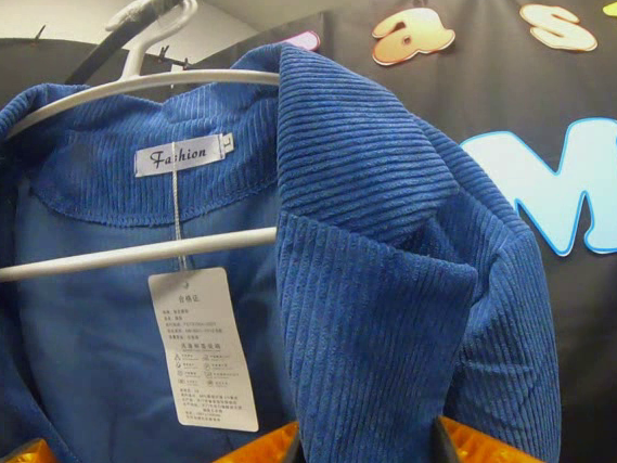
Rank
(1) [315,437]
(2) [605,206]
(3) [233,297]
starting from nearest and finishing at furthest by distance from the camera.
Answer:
(1) [315,437] < (3) [233,297] < (2) [605,206]

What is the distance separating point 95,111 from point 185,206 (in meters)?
0.090

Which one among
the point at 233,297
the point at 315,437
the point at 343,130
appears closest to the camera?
the point at 315,437

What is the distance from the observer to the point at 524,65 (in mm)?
568

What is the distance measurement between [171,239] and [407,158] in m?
0.115

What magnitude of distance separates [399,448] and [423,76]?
2.640 ft

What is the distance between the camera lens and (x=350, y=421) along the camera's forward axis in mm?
103

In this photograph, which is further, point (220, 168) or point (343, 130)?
point (220, 168)

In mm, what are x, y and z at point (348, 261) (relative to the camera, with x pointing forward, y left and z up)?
(111, -13, -11)

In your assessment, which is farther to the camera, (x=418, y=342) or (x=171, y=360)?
(x=171, y=360)

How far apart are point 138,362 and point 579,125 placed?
29.24 inches

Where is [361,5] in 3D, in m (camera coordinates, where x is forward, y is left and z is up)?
(0.849, -0.117, 0.792)

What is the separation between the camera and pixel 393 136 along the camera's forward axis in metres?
0.125

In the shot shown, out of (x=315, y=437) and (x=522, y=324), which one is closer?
(x=315, y=437)

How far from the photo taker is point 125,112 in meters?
0.170

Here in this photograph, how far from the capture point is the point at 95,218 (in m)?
0.159

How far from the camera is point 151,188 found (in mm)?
166

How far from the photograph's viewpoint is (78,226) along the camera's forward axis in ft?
0.516

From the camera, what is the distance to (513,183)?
0.538m

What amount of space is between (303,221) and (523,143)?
609mm

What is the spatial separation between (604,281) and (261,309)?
58.3cm

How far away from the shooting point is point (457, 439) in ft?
0.321

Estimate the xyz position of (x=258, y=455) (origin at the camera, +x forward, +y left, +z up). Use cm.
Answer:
(9.6, 2.1, -8.6)
